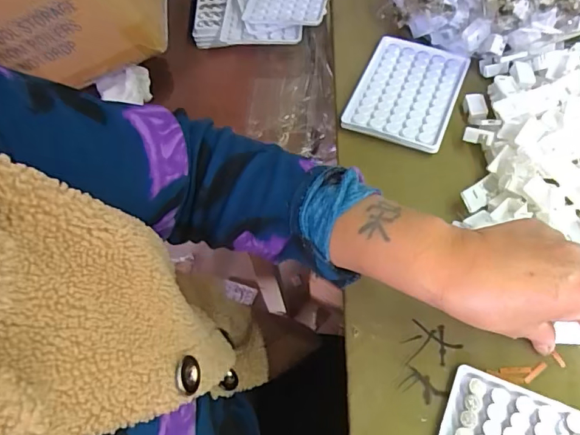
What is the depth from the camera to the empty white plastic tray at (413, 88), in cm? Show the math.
Edges: (422, 43), (388, 142)
Physical span across the view: about 10.3 cm
Span in the image = sqrt((422 - 388)^2 + (142 - 43)^2) = 105 px
Focal length: about 480 px
Depth = focal length * physical span / span in the image = 480 * 10.3 / 105 = 47.1 cm
